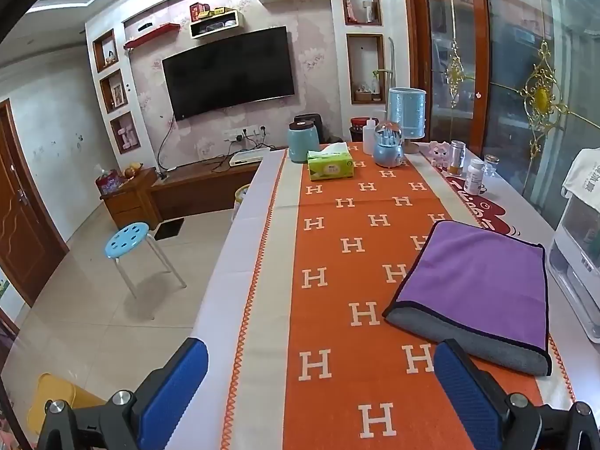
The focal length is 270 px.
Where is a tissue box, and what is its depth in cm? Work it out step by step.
Position in the image: (325, 164)
Edges: (307, 163), (353, 159)
Apparent span = √((353 − 307)² + (163 − 159)²) = 46 px
Actual span ≈ 13.5 cm
Distance from the camera = focal length × actual span ÷ apparent span = 270 × 13.5 ÷ 46 = 79.2 cm
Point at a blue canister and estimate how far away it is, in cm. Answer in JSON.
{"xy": [303, 138], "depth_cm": 85.8}
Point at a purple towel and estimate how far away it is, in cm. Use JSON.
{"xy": [474, 286], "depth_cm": 42.9}
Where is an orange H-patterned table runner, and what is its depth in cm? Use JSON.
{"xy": [349, 400], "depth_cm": 32.0}
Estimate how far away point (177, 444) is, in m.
0.275
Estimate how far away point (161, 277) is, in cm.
167.6
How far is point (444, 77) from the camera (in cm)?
111.5
